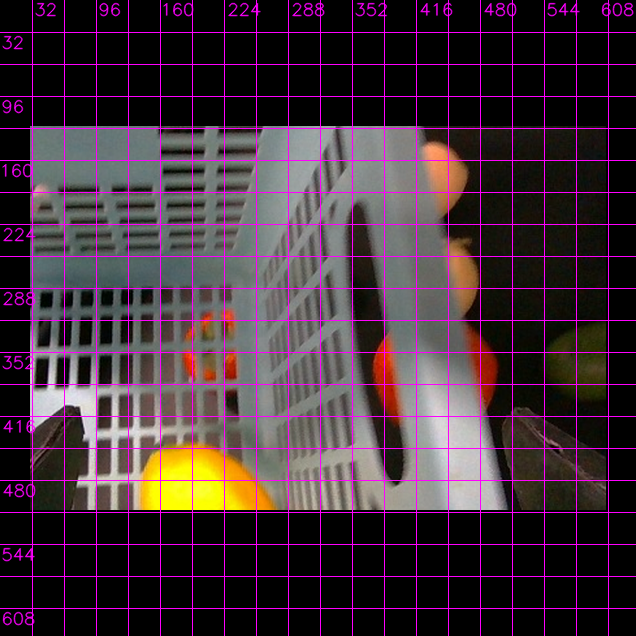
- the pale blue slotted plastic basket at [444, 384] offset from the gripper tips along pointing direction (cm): 4.6
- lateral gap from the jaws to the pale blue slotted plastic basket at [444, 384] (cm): right 5.0
